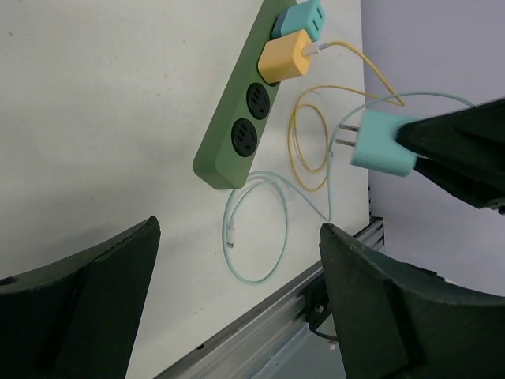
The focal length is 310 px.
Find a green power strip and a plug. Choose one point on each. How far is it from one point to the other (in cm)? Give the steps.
Green power strip: at (226, 151), depth ≈ 28.0 cm
Plug: at (282, 61), depth ≈ 28.9 cm
Difference in the image plane ≈ 10.1 cm
Depth difference = 28.9 - 28.0 = 0.9 cm
Total distance = √(difference in the image plane² + depth difference²) = √(10.1² + 0.9²) = 10.1 cm
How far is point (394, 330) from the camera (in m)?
0.071
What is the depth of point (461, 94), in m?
0.600
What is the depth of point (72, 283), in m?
0.078
